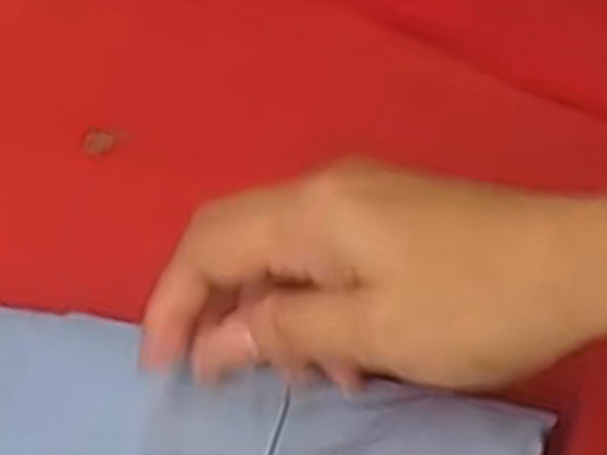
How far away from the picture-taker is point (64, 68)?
502 millimetres

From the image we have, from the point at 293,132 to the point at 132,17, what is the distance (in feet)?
0.278

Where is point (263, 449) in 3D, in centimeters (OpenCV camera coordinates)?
(-1.2, 6.7, 38.1)

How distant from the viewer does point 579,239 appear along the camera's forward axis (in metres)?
0.337

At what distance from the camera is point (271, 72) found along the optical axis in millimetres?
513

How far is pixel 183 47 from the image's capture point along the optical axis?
51.4 centimetres

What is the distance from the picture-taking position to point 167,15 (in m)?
0.519

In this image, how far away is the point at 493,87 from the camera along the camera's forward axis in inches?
20.23

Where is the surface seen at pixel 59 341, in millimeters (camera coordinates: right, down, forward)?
(-82, 38, 410)

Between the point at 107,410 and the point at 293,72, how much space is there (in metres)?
0.180

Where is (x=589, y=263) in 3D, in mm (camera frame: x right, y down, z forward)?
(74, 9, 335)

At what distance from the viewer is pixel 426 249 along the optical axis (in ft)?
1.097

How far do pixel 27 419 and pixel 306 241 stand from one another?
0.403ft

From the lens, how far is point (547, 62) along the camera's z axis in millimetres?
520

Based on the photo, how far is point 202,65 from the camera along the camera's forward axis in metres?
0.511
